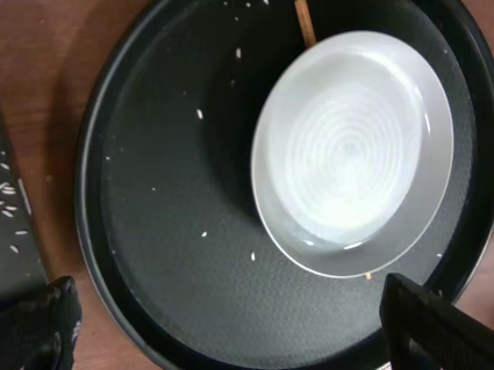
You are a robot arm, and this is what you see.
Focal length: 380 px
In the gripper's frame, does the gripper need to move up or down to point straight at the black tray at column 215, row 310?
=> down
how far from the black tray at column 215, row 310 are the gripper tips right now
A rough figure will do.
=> roughly 220 mm
